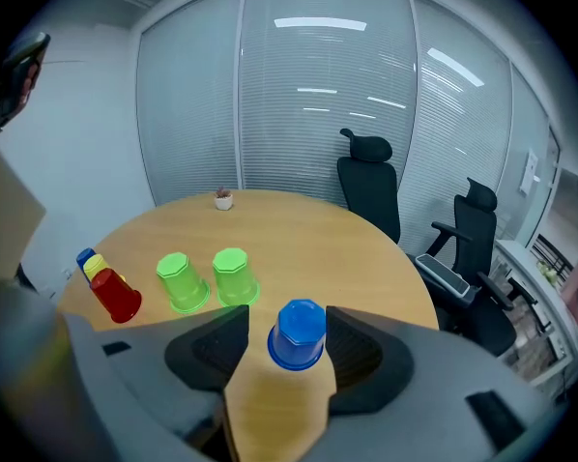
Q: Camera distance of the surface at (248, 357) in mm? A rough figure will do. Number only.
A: 147
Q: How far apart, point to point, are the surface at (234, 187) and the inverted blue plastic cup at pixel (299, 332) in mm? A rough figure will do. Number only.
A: 1107
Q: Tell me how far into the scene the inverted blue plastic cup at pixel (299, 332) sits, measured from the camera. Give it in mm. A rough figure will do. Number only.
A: 119
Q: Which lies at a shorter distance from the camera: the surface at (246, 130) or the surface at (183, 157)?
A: surface at (246, 130)
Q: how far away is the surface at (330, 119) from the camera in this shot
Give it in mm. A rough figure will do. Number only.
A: 715
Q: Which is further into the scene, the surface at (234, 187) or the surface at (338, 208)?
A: surface at (234, 187)
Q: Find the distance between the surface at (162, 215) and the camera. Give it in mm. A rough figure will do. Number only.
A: 466
